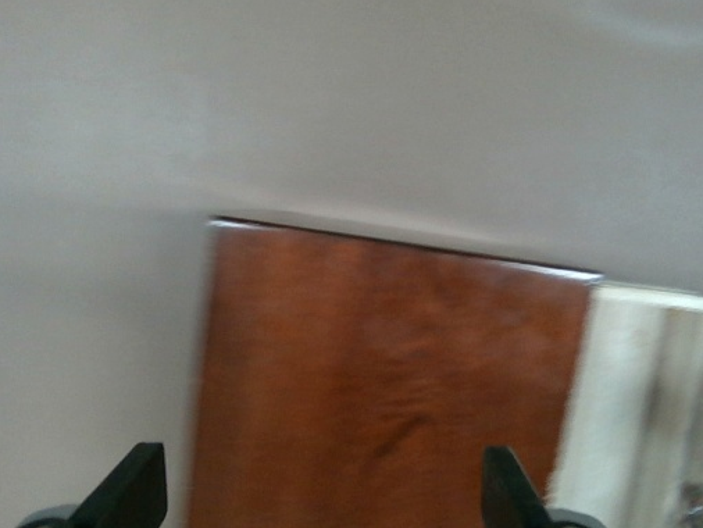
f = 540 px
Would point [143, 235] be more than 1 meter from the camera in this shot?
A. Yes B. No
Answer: B. No
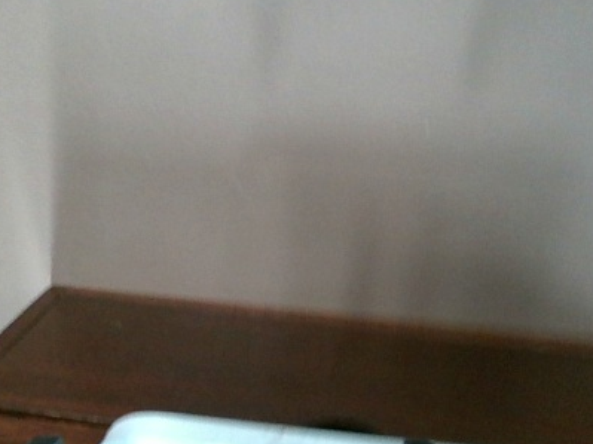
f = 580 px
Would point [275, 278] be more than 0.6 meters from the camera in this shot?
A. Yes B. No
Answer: B. No
